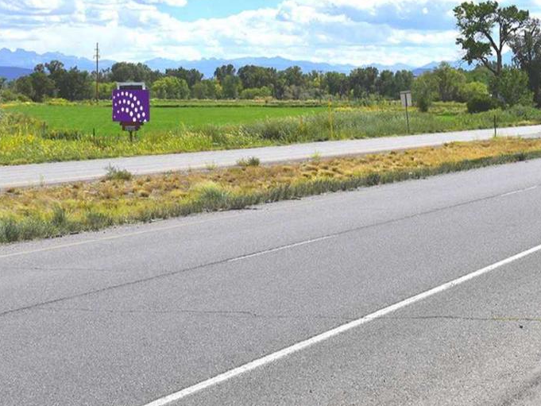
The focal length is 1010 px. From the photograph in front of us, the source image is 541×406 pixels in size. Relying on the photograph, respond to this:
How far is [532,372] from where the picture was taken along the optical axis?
718 cm

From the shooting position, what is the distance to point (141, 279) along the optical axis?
11127 millimetres

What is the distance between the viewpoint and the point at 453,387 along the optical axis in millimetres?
6777

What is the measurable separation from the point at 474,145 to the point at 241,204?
25.7 metres

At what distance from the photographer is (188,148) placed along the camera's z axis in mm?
42630

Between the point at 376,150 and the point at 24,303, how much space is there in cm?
3182

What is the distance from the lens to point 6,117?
47853mm

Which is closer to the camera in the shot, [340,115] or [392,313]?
[392,313]

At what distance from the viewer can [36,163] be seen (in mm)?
33950

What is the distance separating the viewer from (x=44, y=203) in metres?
20.9

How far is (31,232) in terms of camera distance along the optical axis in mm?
15090

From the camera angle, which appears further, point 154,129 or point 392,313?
point 154,129

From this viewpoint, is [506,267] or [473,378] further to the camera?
[506,267]

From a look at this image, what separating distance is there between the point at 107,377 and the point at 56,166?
26090 mm

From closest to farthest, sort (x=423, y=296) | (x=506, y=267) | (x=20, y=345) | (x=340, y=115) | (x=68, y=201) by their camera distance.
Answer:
(x=20, y=345)
(x=423, y=296)
(x=506, y=267)
(x=68, y=201)
(x=340, y=115)

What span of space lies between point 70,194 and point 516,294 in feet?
47.2

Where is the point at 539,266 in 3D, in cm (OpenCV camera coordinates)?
(314, 74, 1174)

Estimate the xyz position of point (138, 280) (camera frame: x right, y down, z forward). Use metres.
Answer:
(-1.45, 0.85, 11.08)

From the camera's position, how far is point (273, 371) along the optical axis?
718cm

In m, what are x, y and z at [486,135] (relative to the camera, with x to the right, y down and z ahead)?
(11.94, -3.73, 55.62)

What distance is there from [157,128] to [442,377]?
61.2m

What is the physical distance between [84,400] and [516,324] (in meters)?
3.99

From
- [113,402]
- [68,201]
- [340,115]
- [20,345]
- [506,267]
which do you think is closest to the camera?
[113,402]
